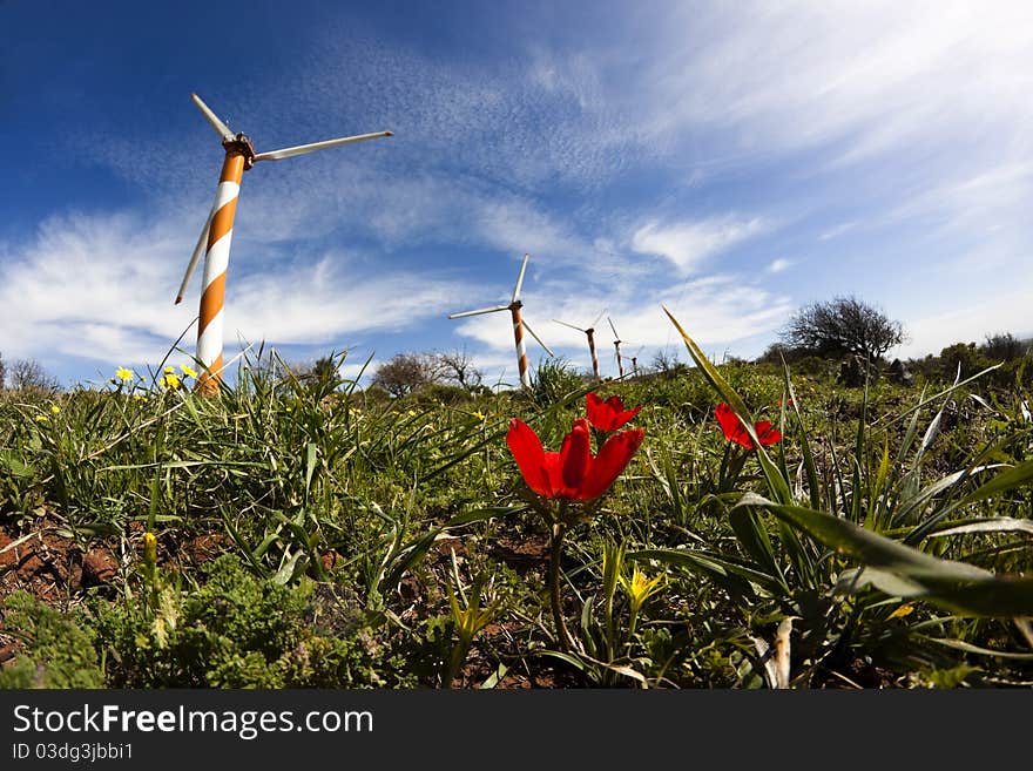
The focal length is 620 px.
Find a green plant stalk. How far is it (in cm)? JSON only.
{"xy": [555, 582], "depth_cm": 33.3}
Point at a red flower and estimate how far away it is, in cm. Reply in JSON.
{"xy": [571, 460], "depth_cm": 30.3}
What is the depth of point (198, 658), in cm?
31.3
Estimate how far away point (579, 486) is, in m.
0.306
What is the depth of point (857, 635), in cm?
34.2
